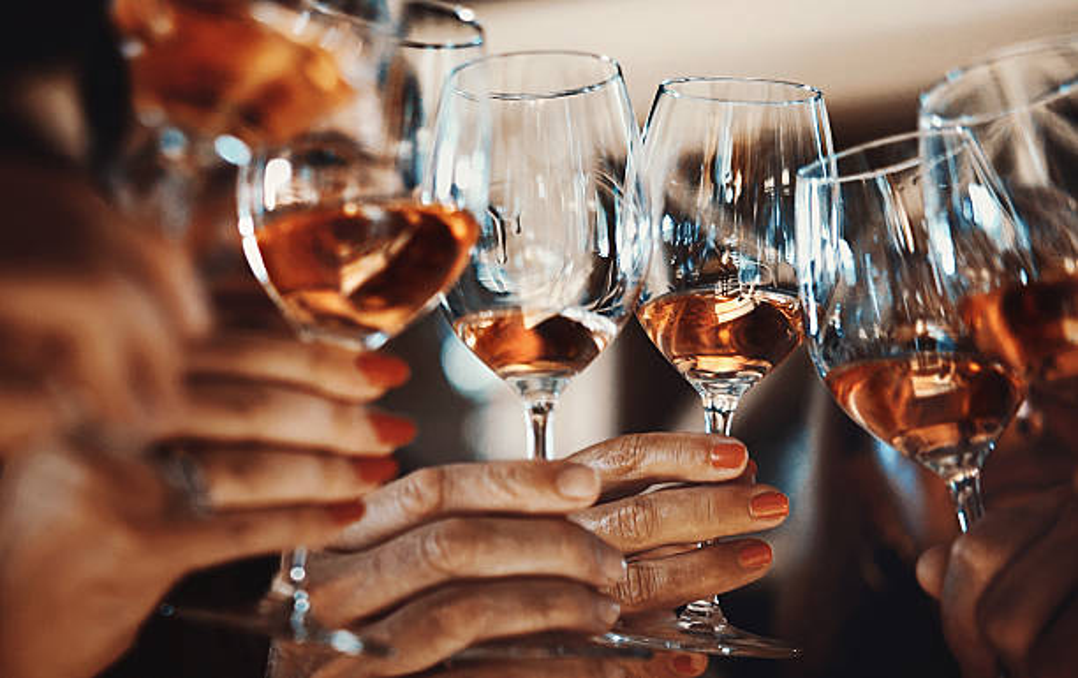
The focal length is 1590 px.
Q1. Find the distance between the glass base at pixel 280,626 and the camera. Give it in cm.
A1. 44.7 centimetres or so.

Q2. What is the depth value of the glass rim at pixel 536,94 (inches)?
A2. About 21.8 inches from the camera.

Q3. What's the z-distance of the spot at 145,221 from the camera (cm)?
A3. Roughly 41.7 centimetres from the viewpoint.

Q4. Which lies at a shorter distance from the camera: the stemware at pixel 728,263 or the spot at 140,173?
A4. Looks like the spot at 140,173.

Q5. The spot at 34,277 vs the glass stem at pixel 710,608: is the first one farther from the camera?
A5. nope

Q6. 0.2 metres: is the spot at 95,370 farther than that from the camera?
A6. yep

